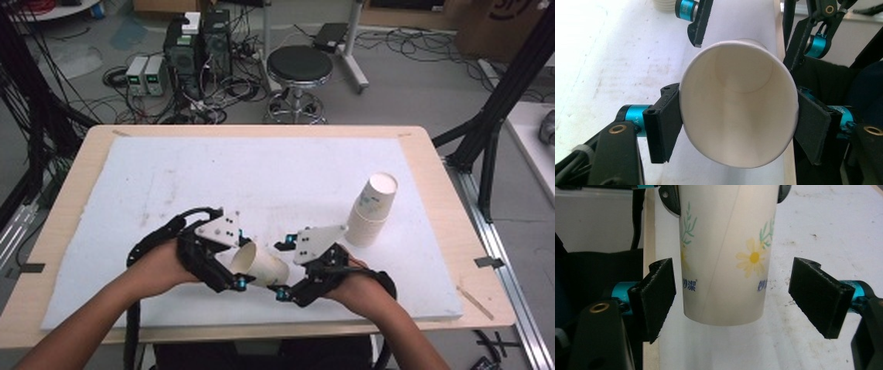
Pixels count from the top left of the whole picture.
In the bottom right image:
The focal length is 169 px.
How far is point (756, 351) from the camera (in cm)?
17.8
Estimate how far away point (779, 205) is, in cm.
31.8
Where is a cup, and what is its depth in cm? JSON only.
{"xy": [725, 262], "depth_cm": 9.4}
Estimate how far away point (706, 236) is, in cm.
9.2
